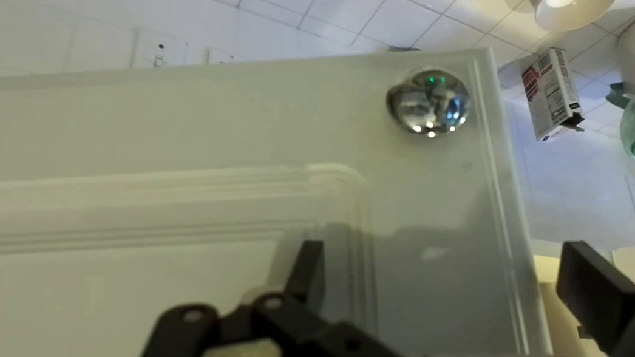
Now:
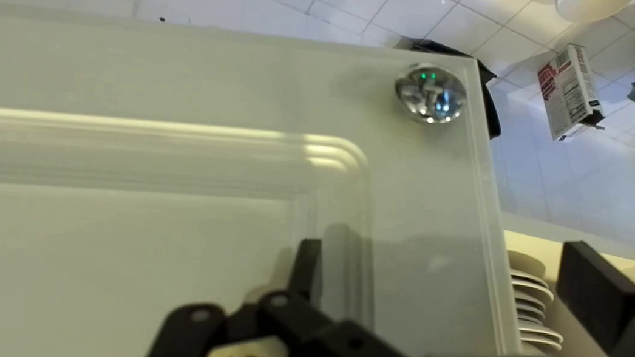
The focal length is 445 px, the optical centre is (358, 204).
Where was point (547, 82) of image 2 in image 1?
[530, 84]
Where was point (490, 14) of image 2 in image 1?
[473, 24]
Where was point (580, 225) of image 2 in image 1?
[564, 218]
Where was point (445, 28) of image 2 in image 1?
[431, 37]
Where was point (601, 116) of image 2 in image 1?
[580, 118]
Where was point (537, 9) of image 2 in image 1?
[518, 17]
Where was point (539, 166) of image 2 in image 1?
[525, 163]
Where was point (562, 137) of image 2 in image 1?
[545, 137]
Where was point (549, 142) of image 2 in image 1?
[533, 142]
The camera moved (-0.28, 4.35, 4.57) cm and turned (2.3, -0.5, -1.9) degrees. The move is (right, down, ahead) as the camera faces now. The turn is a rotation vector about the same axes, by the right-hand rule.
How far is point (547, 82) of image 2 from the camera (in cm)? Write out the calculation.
In image 1: (530, 84)
Lens distortion: small
With the camera's turn undone = (530, 84) rotated by (-2.3, 0.5, 1.9) degrees = (536, 108)
Parallax in y = 108 - 82 = 26 px
Pixels from centre = 108 - 204 = -96 px
Depth = (focal length × move down - pixels from centre × move ahead) / parallax = (445 × 4.35 - (-96) × 4.57) / 26 = (1935.75 - (-438.72)) / 26 = 2374.47 / 26 = 91.3 cm
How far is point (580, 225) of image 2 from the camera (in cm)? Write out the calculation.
In image 1: (564, 218)
Lens distortion: small
With the camera's turn undone = (564, 218) rotated by (-2.3, 0.5, 1.9) degrees = (568, 243)
Parallax in y = 243 - 225 = 18 px
Pixels from centre = 243 - 204 = 39 px
Depth = (focal length × move down - pixels from centre × move ahead) / parallax = (445 × 4.35 - 39 × 4.57) / 18 = (1935.75 - 178.23) / 18 = 1757.52 / 18 = 97.6 cm
